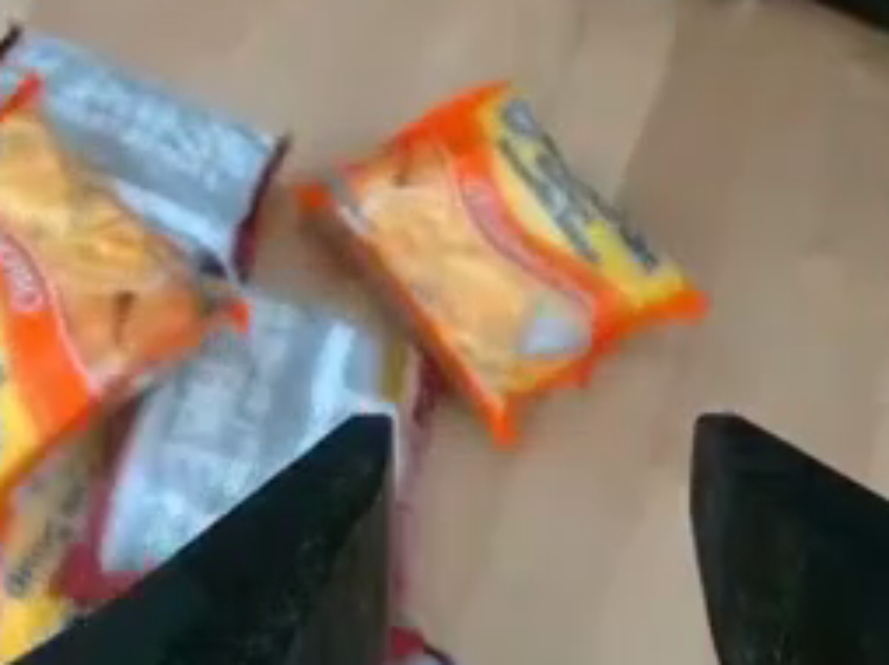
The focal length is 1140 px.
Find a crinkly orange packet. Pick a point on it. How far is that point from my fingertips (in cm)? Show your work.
Where the fingertips would meet: at (539, 458), depth ~ 11.0 cm
Crinkly orange packet: at (519, 271), depth ~ 45.2 cm
Ahead = object depth - fingertip depth = 45.2 - 11.0 = 34.2 cm
Right of the fingertips ~ 2.4 cm
Down from the fingertips ~ -1.5 cm
Distance = sqrt(ahead**2 + right**2 + down**2) = sqrt(34.2**2 + 2.4**2 + (-1.5)**2) = 34.3 cm
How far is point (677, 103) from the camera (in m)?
0.568
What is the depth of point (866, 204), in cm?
55.9
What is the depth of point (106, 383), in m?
0.364
